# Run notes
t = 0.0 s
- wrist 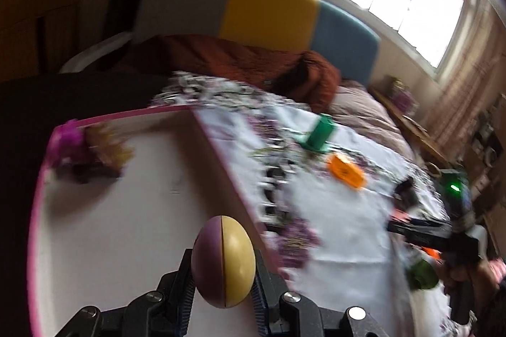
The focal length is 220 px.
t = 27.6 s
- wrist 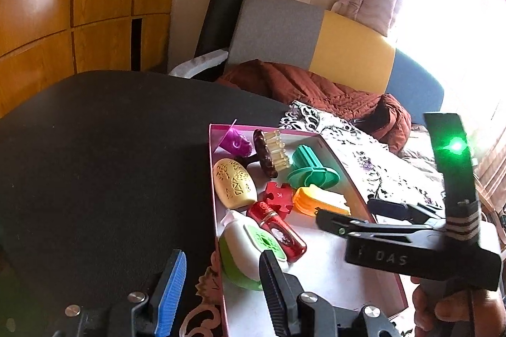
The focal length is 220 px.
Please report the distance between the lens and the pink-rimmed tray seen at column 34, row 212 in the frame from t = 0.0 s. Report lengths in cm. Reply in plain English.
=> The z-distance from the camera to the pink-rimmed tray seen at column 34, row 212 in the frame from t = 0.0 s is 14.3 centimetres.
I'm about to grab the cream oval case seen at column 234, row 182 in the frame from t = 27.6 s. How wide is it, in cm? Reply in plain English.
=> Side to side, the width of the cream oval case seen at column 234, row 182 in the frame from t = 27.6 s is about 4.2 centimetres.
